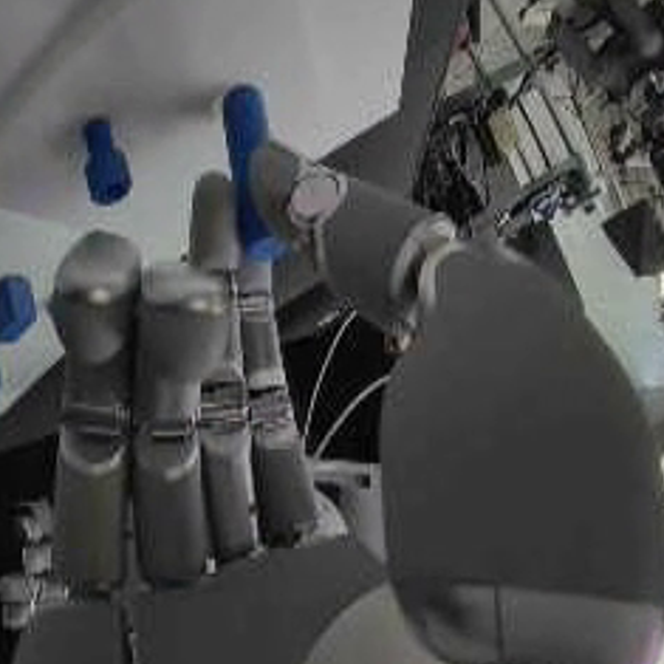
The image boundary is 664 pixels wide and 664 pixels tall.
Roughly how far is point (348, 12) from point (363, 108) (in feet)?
0.26

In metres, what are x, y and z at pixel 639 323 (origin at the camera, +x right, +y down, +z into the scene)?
(2.878, -0.045, 2.875)

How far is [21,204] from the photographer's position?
10.4cm

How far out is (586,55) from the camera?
170.2 cm

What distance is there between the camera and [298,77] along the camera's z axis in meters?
0.14

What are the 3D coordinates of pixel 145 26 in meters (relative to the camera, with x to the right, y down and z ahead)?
(-0.050, -0.066, 0.082)

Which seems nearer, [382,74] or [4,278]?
[4,278]

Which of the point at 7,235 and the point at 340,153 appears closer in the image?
the point at 7,235

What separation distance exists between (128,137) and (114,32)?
40 mm

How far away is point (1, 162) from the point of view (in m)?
0.09

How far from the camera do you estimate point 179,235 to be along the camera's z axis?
209 millimetres

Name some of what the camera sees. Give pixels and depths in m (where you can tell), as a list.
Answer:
- pegs (108, 159): 0.095 m
- pin (247, 159)

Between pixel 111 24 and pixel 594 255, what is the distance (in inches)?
143.49

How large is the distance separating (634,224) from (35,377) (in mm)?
3651

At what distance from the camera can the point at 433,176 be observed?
4.126 feet

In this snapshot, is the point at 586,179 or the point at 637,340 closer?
the point at 586,179

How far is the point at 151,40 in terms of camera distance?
0.286 feet

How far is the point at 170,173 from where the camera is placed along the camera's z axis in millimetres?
150
